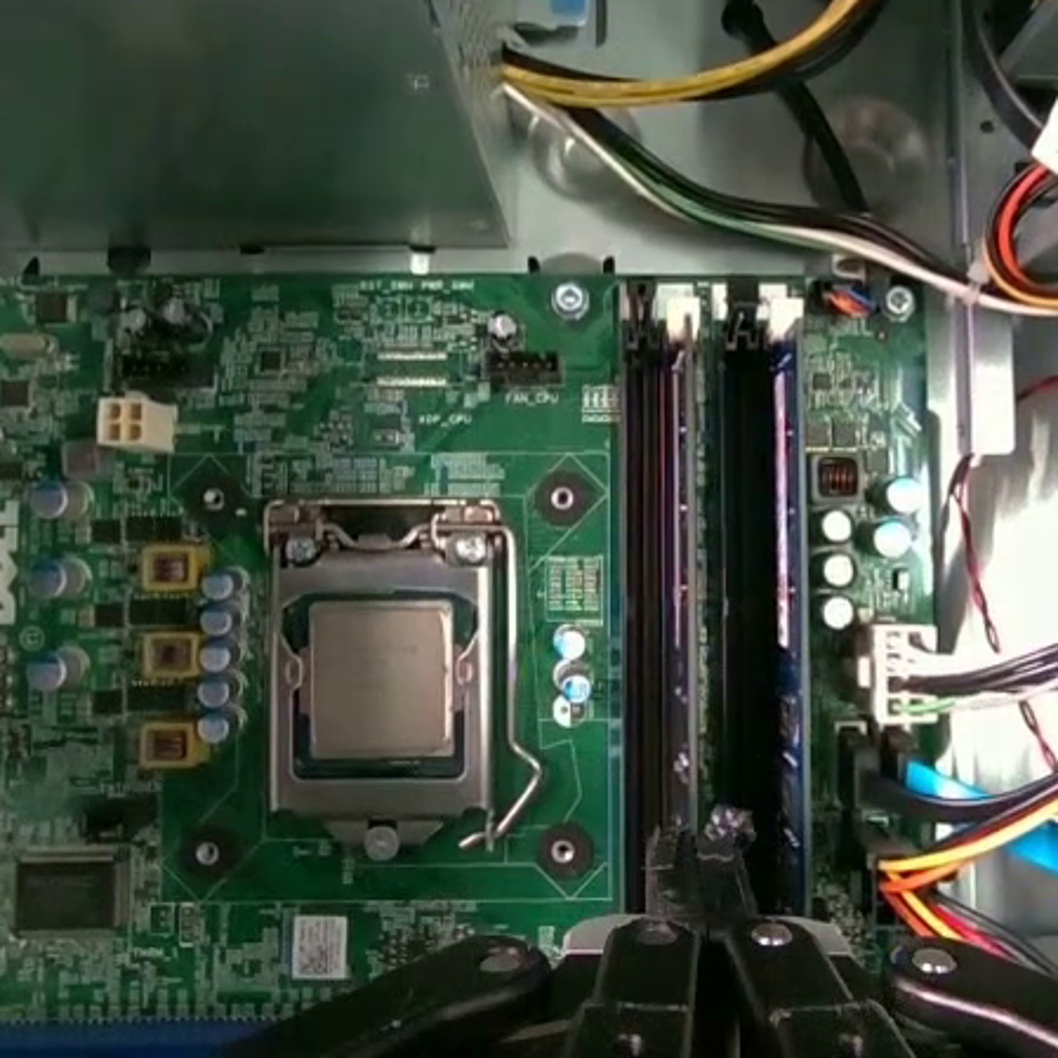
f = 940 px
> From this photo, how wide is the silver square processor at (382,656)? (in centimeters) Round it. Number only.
3
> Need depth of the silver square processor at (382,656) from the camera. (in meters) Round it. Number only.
0.19
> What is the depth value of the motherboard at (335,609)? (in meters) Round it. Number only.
0.19
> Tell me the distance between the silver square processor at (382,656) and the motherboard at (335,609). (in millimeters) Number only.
14
